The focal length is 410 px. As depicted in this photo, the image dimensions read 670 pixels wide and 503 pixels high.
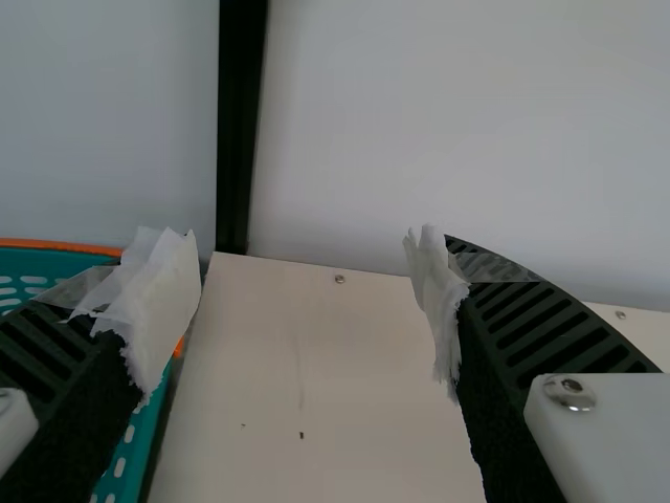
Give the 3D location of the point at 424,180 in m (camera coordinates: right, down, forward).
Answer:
(0.113, -0.081, 0.517)

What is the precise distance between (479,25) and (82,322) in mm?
424

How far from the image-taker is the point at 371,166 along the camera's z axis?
50.4cm

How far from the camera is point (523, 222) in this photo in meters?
0.560

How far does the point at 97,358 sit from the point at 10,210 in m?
0.621

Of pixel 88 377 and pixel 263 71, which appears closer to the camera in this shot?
pixel 88 377

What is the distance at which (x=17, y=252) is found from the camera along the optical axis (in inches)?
16.81

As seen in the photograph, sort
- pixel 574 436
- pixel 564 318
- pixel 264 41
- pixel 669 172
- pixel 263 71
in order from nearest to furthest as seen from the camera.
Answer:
pixel 574 436
pixel 564 318
pixel 264 41
pixel 263 71
pixel 669 172

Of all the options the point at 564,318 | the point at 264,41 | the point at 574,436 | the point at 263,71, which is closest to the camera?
the point at 574,436

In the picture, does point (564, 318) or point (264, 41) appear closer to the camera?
point (564, 318)

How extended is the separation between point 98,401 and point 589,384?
3.67 inches

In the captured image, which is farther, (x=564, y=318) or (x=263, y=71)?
(x=263, y=71)

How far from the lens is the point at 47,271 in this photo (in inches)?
17.69

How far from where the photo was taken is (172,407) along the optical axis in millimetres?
401

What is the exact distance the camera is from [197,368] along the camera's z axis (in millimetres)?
432

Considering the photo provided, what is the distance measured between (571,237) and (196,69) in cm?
53.2

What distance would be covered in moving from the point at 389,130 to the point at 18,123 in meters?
0.427

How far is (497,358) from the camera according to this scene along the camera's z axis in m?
0.080

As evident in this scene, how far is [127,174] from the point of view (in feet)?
1.697

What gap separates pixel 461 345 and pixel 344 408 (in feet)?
1.219

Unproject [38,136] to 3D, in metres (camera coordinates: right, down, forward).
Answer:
(-0.351, -0.127, 0.477)

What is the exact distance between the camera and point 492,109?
1.470ft

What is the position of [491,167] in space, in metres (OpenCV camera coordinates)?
(0.192, -0.095, 0.500)
